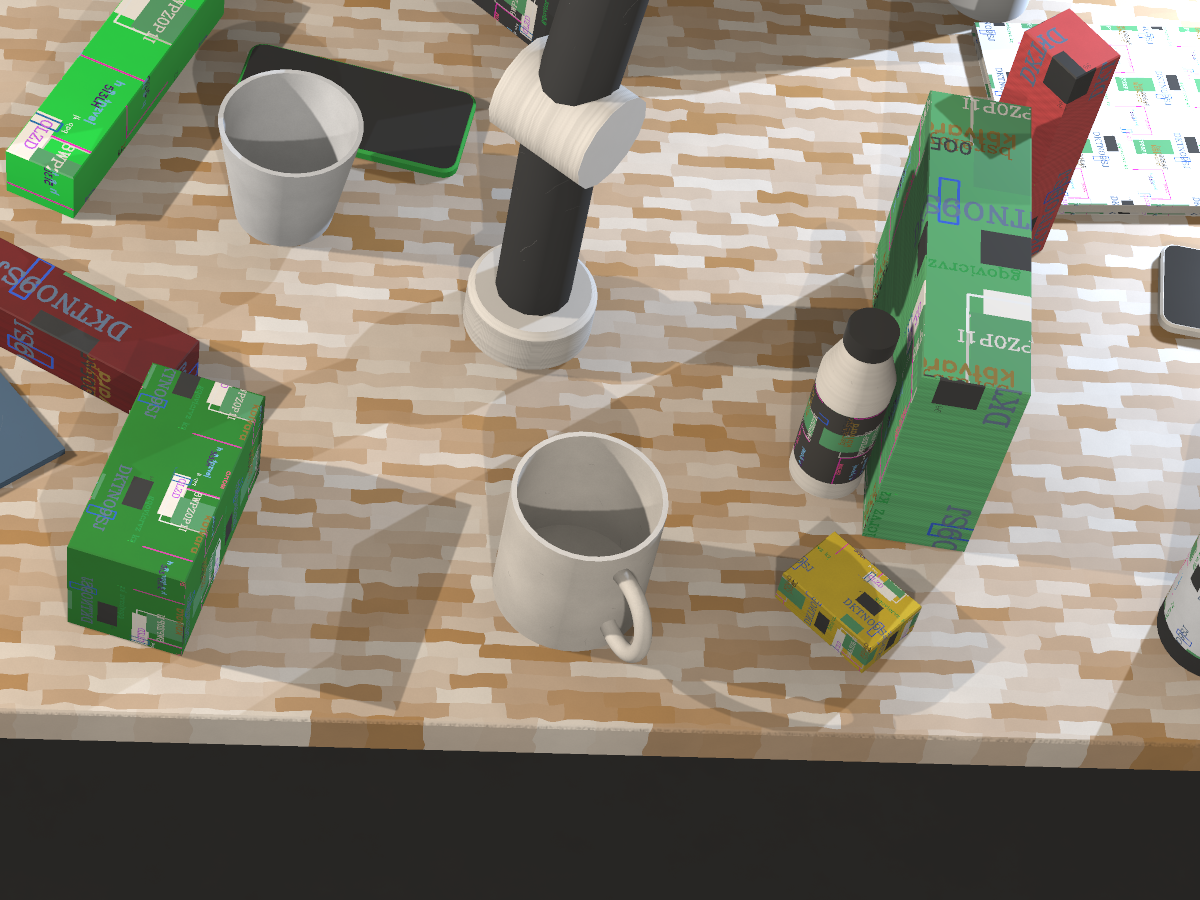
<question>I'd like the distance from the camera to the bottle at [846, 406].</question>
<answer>The estimated depth of the bottle at [846, 406] from the camera is 5.5 ft.</answer>
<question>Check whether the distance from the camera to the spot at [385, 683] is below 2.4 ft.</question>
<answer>No</answer>
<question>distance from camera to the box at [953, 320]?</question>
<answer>The box at [953, 320] lies at roughly 5.4 ft from the camera.</answer>
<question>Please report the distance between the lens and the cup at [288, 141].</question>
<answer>The depth of the cup at [288, 141] is 5.9 ft.</answer>
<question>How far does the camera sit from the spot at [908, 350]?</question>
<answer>From where the picture was taken, the spot at [908, 350] is about 5.5 ft away.</answer>
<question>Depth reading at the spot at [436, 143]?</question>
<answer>The camera is separated from the spot at [436, 143] by 6.1 ft.</answer>
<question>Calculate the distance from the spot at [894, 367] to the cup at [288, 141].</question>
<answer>The straight-line distance between the spot at [894, 367] and the cup at [288, 141] is 1.3 ft.</answer>
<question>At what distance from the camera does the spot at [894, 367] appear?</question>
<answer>The z-distance from the camera to the spot at [894, 367] is 5.5 ft.</answer>
